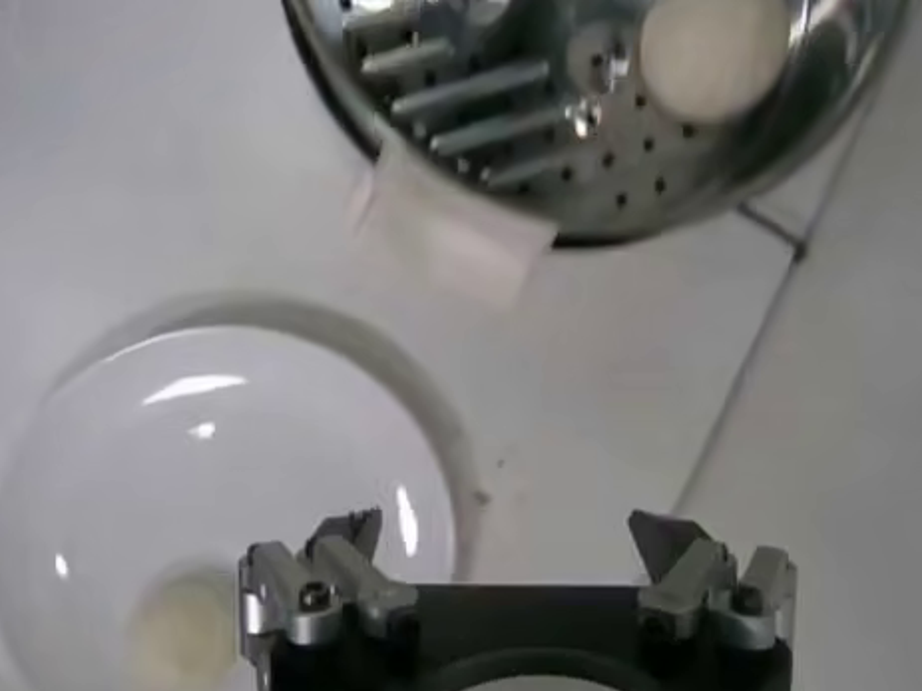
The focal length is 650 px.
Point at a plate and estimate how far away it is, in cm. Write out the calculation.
Location: (224, 437)
Opposite edges: (20, 669), (380, 383)
Size in pixels = √((380 - 20)² + (669 - 383)²) = 460 px
Real size ≈ 31.5 cm
Depth = focal length · real size / size in pixels = 650 · 31.5 / 460 = 44.5 cm
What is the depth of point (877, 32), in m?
0.286
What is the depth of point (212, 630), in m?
0.446
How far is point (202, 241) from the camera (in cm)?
46.0
